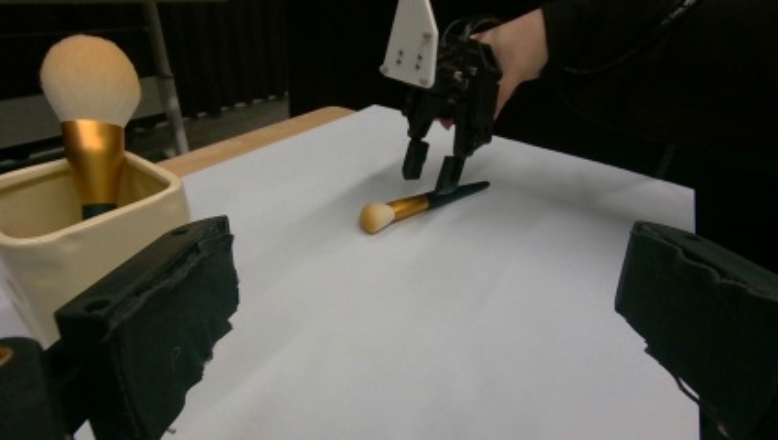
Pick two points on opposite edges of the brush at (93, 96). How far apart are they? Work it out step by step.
Physical size ≈ 8.0 cm
Opposite edges: (74, 35), (120, 178)
Size in the image = √((120 - 74)² + (178 - 35)²) = 150 px
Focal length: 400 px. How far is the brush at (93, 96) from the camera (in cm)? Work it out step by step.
Distance = focal length × physical size / size in the image = 400 × 8.0 / 150 = 21.3 cm
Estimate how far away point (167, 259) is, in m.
0.069
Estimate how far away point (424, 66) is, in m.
0.295
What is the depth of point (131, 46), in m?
1.705
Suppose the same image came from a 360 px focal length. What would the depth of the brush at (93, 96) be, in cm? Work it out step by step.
Distance = focal length × physical size / size in the image = 360 × 8.0 / 150 = 19.2 cm
